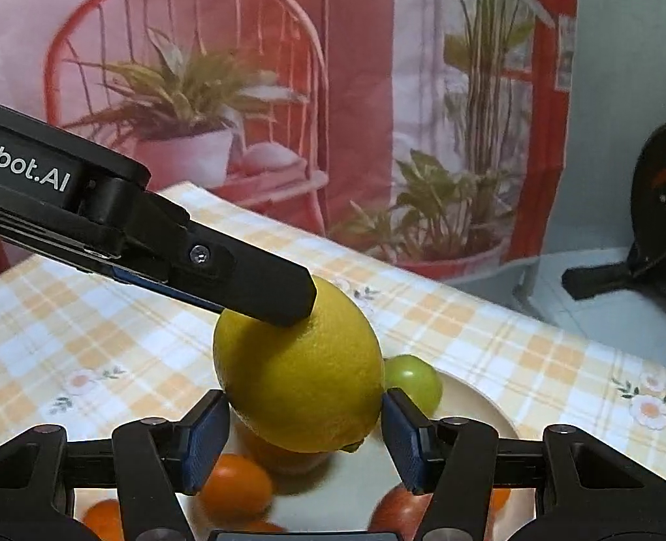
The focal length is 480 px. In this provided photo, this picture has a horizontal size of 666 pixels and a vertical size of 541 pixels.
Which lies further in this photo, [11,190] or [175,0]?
[175,0]

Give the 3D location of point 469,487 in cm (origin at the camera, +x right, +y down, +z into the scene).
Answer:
(2.2, 3.5, 7.1)

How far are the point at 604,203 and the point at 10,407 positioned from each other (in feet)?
4.969

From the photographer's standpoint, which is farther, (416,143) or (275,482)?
(416,143)

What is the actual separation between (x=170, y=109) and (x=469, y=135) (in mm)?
497

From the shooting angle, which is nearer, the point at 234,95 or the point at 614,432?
the point at 614,432

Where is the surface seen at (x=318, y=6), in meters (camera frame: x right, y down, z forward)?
(-0.015, -0.375, 0.622)

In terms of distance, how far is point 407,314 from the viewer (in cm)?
41.4

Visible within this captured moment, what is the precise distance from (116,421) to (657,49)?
1.532 m

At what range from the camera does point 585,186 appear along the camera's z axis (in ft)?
4.242

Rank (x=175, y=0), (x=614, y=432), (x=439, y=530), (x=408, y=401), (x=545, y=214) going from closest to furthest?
(x=439, y=530) < (x=408, y=401) < (x=614, y=432) < (x=175, y=0) < (x=545, y=214)

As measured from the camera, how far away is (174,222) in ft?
0.360

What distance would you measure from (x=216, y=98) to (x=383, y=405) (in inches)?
24.09

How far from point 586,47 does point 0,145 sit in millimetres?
1376

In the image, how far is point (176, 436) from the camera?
0.098 metres

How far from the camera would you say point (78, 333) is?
393mm

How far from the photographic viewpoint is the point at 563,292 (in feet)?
4.069

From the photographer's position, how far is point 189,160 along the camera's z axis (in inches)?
26.72

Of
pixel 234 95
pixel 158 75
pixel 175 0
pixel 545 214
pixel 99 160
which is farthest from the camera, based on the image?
pixel 545 214

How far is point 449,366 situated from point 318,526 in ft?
0.538

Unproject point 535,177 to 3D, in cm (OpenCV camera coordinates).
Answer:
(40.1, -18.4, 89.4)

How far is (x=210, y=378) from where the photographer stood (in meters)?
0.351

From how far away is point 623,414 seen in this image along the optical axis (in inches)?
12.06
